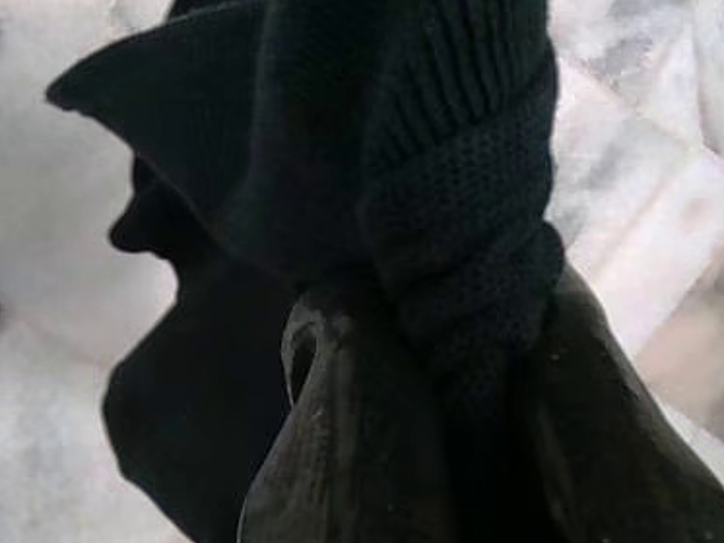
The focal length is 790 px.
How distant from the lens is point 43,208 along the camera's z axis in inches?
29.82

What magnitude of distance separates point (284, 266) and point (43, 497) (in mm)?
763

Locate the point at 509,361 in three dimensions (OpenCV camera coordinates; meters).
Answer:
(0.012, 0.008, 0.068)

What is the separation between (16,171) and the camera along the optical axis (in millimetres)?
748

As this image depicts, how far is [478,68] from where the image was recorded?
68 mm

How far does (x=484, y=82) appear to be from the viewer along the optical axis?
6.8cm

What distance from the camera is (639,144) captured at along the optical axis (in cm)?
99.7

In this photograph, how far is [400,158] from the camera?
71mm

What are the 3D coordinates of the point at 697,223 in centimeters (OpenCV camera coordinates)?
(42.1, -5.9, 102.1)

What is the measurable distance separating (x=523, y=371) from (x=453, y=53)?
2.7cm

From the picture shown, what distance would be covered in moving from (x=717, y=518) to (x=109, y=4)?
82.7cm

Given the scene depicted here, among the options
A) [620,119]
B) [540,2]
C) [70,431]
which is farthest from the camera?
[620,119]

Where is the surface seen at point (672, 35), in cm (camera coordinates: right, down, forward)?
(38.3, -29.1, 101.6)

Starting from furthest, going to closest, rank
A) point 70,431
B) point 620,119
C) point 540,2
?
point 620,119, point 70,431, point 540,2

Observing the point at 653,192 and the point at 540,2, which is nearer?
the point at 540,2

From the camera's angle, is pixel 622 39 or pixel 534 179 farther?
pixel 622 39

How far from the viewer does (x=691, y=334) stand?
101.5 centimetres

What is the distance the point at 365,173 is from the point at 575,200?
3.055 feet

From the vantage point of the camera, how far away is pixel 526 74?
0.070 m

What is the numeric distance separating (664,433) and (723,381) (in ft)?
3.500

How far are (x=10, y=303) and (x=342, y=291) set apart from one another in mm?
753

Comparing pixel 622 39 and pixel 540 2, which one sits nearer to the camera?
pixel 540 2

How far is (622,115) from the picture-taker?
99.0cm
